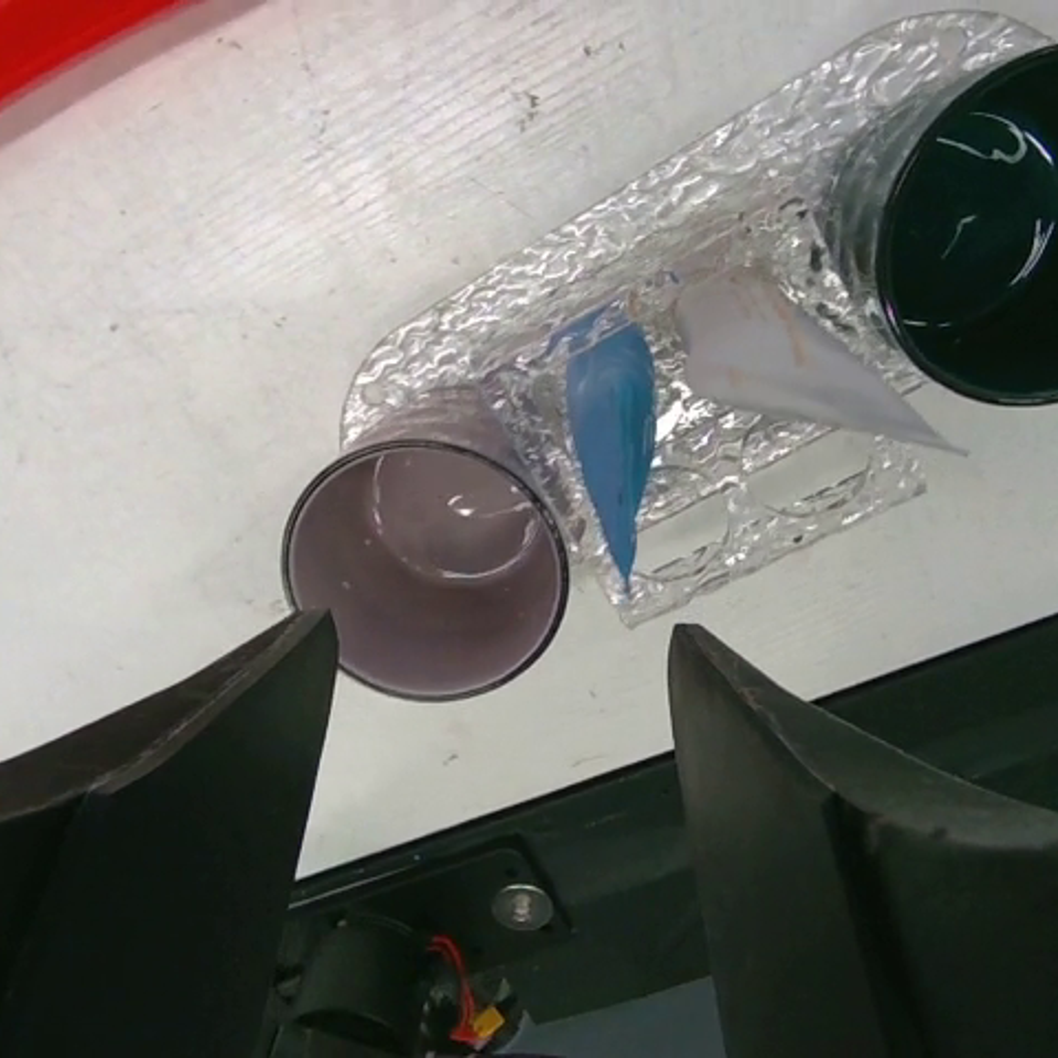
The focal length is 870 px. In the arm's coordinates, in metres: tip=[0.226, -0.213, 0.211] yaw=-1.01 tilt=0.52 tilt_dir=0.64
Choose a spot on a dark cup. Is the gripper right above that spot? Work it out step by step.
Dark cup: at (1032, 219)
Going straight down, the gripper lands at: (532, 459)
Gap right in the image: about 0.162 m
Gap up in the image: about 0.066 m
Image right, in the arm's axes = (cos(yaw), sin(yaw)) = (cos(-1.01), sin(-1.01)) = (0.532, -0.847)
Image up, in the arm's axes = (-sin(yaw), cos(yaw)) = (0.847, 0.532)
Move = gap right * image right + gap up * image up = 0.162 * (0.532, -0.847) + 0.066 * (0.847, 0.532) = (0.142, -0.102) m
New position = tip + move = (0.226, -0.213) + (0.142, -0.102) = (0.368, -0.315) m
Length of the move = sqrt(0.142^2 + (-0.102)^2) = 0.175 m
Lined up (within 0.02 m)? 0.175 >= 0.02, so no
